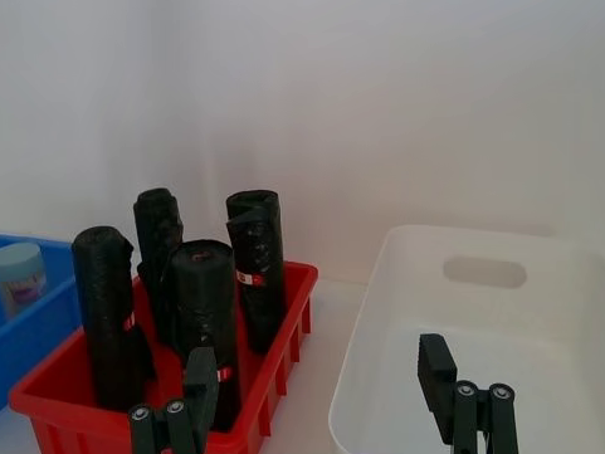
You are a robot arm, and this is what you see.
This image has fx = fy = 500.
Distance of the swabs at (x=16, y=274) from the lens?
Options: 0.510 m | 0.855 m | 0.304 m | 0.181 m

0.510 m

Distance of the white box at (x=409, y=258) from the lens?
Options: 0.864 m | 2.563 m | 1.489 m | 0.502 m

0.502 m

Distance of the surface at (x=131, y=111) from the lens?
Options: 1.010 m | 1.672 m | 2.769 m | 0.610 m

0.610 m

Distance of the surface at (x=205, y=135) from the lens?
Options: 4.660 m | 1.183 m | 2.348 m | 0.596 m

0.596 m

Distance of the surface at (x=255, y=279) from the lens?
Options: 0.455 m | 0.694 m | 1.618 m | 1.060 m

0.455 m

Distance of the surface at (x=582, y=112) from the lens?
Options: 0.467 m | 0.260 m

0.467 m

